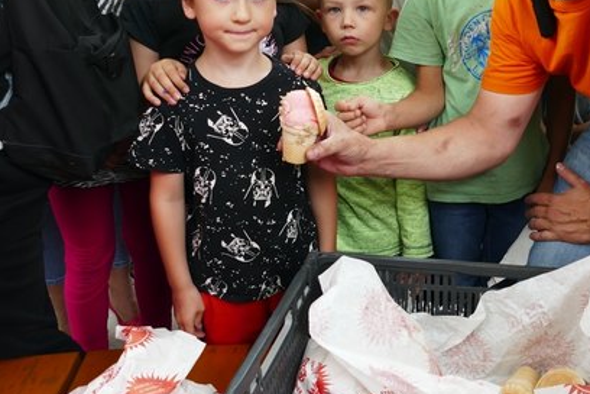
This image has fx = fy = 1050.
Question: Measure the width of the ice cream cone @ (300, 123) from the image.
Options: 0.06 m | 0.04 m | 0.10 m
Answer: 0.06 m

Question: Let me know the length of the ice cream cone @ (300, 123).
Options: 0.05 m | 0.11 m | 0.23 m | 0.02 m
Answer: 0.11 m

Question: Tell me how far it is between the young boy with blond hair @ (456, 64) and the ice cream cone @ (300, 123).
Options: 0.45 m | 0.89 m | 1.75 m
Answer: 0.45 m

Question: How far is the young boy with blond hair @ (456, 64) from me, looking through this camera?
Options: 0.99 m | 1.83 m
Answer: 1.83 m

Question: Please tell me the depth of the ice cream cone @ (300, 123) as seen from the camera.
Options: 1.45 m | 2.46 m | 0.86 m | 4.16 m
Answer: 1.45 m

